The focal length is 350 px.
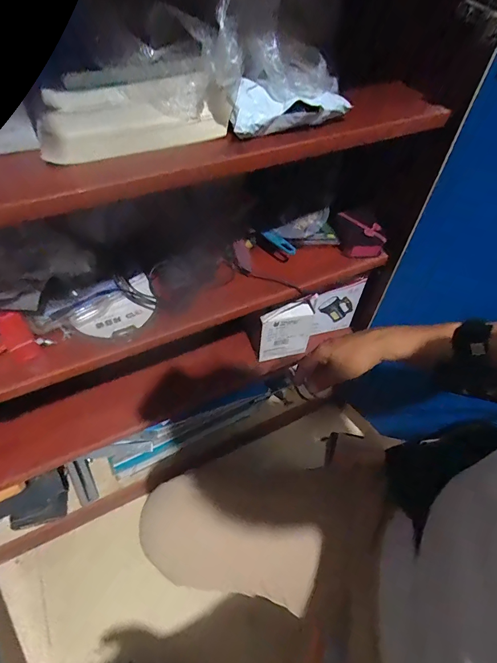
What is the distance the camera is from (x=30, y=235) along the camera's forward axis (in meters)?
0.473

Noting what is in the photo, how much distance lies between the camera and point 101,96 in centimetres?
33.9

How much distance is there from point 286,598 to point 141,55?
626 mm

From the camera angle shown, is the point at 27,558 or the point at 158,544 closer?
the point at 158,544

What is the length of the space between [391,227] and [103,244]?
57.6cm

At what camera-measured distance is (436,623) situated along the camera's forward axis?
0.259 metres

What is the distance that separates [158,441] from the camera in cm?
82.9

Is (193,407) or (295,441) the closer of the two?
(193,407)

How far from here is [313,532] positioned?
1.435 ft

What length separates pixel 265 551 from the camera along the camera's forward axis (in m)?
0.445

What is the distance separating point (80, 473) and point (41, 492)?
0.080m

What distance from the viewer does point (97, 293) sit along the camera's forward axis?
539mm

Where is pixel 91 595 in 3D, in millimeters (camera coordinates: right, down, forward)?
(-344, 577, 766)

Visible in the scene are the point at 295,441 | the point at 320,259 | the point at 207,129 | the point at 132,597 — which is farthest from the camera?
the point at 295,441

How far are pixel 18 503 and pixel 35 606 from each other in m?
0.225

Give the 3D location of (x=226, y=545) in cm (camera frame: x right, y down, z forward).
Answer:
(-2.9, 27.8, 45.6)

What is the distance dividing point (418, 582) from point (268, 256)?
0.493 meters

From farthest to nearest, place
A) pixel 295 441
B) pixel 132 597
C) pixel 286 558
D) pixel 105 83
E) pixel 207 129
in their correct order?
pixel 295 441, pixel 132 597, pixel 286 558, pixel 207 129, pixel 105 83

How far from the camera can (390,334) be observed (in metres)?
0.450

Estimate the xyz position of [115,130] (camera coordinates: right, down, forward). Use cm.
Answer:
(-13.5, -20.5, 35.6)

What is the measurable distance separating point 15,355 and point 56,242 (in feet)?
0.552

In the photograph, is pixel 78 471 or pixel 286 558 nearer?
pixel 286 558

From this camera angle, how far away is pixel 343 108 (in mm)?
405
